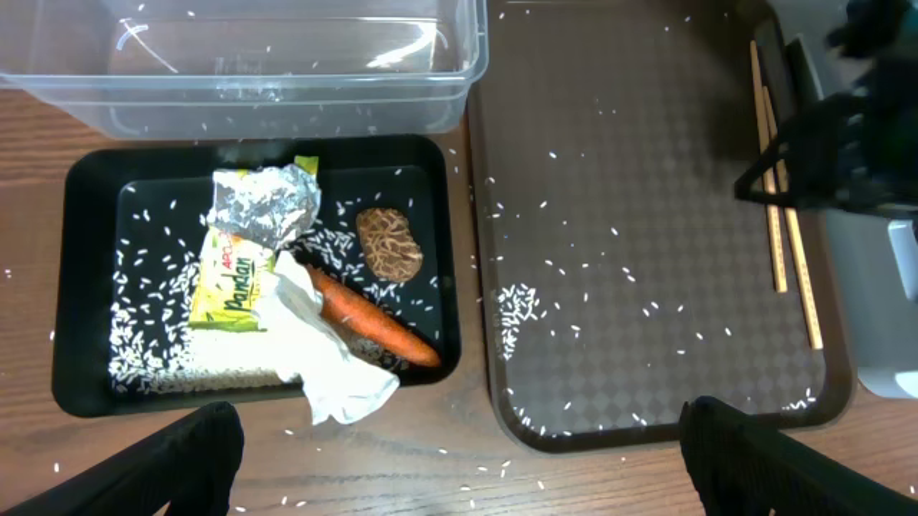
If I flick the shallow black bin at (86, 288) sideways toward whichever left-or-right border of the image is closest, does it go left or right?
left

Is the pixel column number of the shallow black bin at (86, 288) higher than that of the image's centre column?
no

